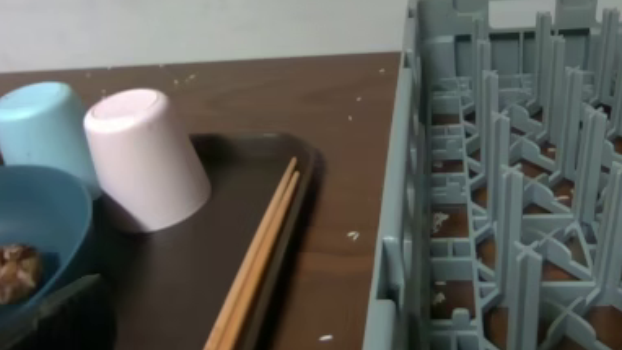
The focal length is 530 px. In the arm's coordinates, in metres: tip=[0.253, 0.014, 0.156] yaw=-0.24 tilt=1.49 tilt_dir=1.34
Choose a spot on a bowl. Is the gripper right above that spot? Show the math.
Bowl: pixel (15, 204)
Going straight down, the gripper lands: below the image
Error right in the image ≈ -0.280 m
Error up in the image ≈ 0.227 m
Image right, in the arm's axes = (cos(yaw), sin(yaw)) = (cos(-0.24), sin(-0.24)) = (0.971, -0.238)
Image up, in the arm's axes = (-sin(yaw), cos(yaw)) = (0.238, 0.971)
Move = error right * image right + error up * image up = -0.280 * (0.971, -0.238) + 0.227 * (0.238, 0.971) = (-0.218, 0.287) m
Goal = tip + move = (0.253, 0.014) + (-0.218, 0.287) = (0.035, 0.301) m
Distance to move = sqrt((-0.218)^2 + 0.287^2) = 0.360 m
Lined up (within 0.02 m)? 0.360 >= 0.02, so no
